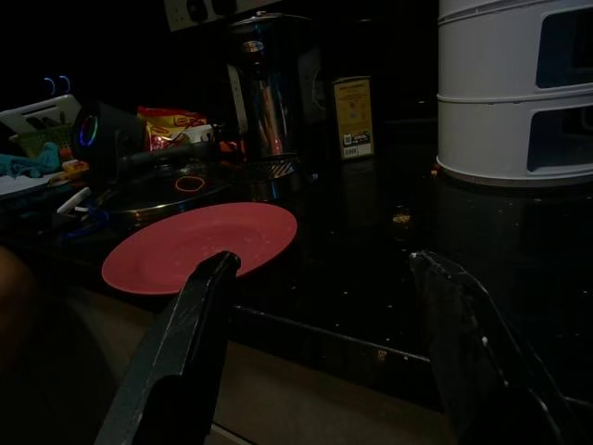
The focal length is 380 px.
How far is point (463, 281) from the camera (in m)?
0.086
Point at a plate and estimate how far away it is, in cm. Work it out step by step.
Pixel: (153, 261)
Edge pixels: (102, 274), (296, 221)
Apparent size = √((296 - 102)² + (274 - 221)²) = 201 px
Physical size ≈ 20.7 cm
Depth = focal length · physical size / apparent size = 380 · 20.7 / 201 = 39.1 cm
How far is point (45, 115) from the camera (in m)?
0.943
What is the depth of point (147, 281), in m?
0.370
